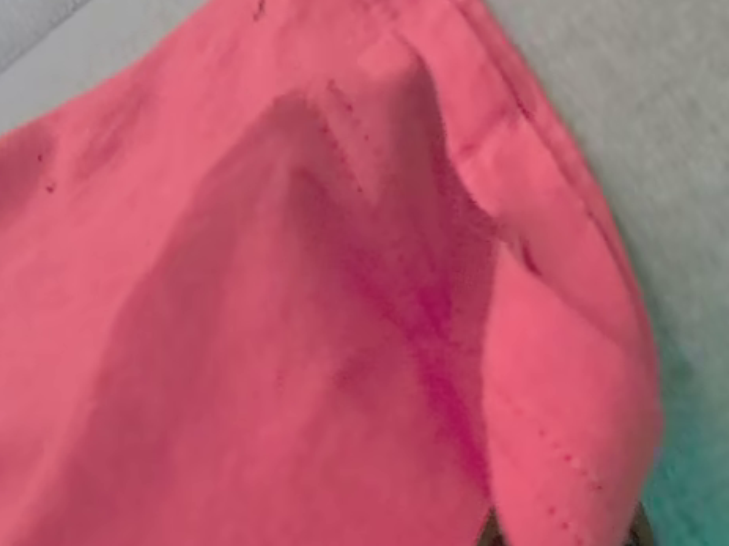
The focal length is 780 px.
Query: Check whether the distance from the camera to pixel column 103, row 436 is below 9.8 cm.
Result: no
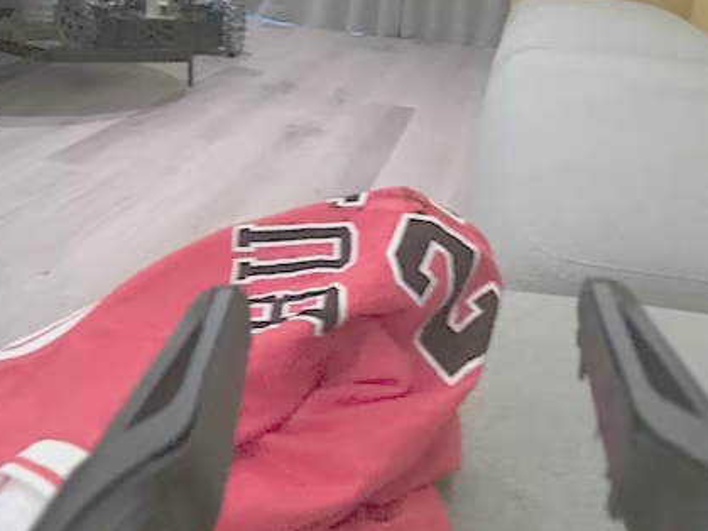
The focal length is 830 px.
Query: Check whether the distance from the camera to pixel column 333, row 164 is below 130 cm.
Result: no
